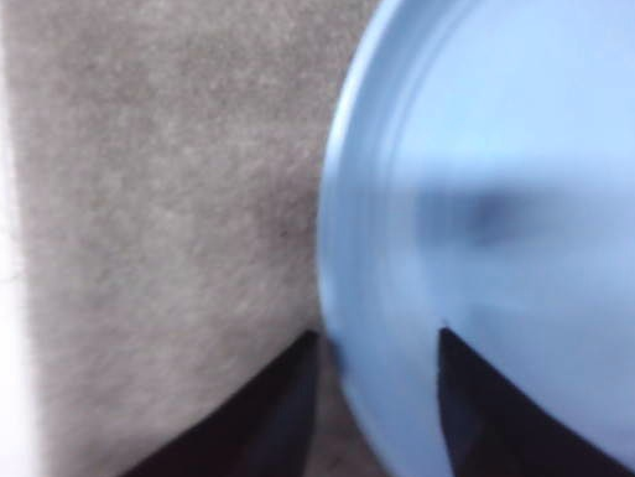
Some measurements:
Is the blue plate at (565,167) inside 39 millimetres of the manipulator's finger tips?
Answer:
nope
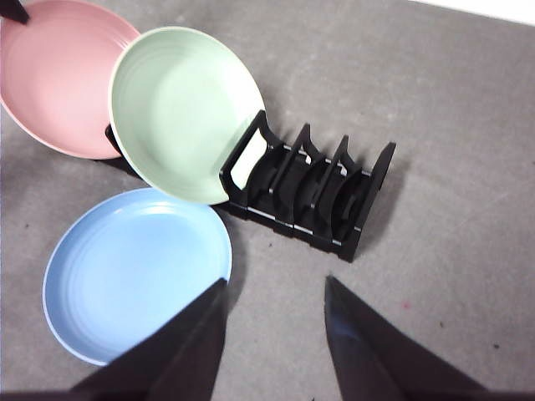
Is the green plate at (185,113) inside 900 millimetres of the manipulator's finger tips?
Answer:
yep
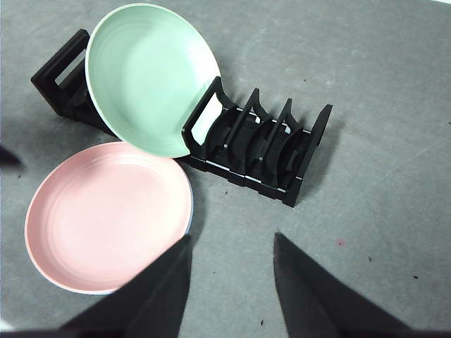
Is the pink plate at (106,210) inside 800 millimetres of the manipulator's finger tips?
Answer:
yep
